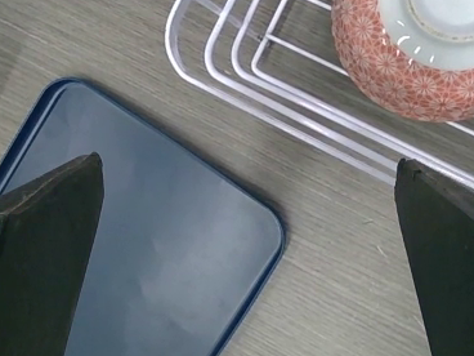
Q1. Taking the red patterned bowl at (x=443, y=9) as the fixed target, in which direction, right or left, must the blue lid at (x=186, y=248) travel within the frame?
A1. right

Q2. Would the gripper fingertips overshoot the red patterned bowl at (x=443, y=9) given a forward move of 23 cm? True or false?
A2. true

Q3. Going by the picture alone, is the blue lid at (x=186, y=248) up or down from the red patterned bowl at (x=443, y=9)? One word.
A3. down

